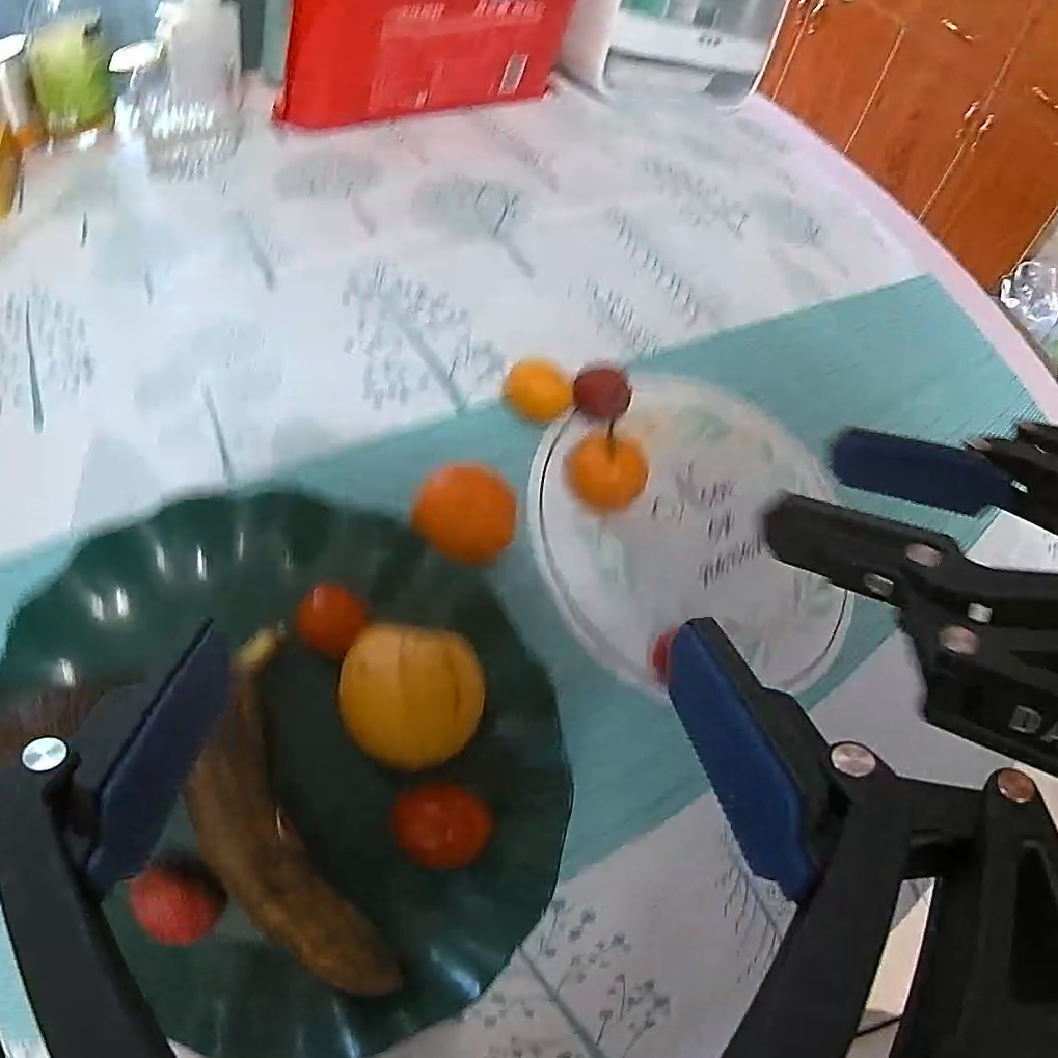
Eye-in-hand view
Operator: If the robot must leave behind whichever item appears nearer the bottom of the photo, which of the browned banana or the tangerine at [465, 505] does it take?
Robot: the tangerine
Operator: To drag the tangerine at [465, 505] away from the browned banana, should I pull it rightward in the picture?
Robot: yes
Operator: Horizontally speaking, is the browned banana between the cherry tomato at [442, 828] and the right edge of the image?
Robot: no
